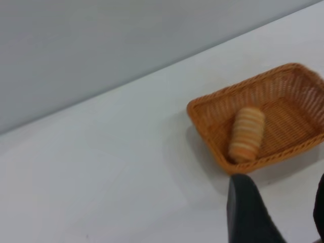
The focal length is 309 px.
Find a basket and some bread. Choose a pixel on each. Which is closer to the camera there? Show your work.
Basket: at (283, 97), depth: about 73.7 cm
Bread: at (246, 134), depth: about 63.6 cm
Compare the depths: 63.6 < 73.7
Closer: bread
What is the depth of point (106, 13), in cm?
75.3
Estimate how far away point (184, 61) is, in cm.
91.4
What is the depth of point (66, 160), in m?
0.720
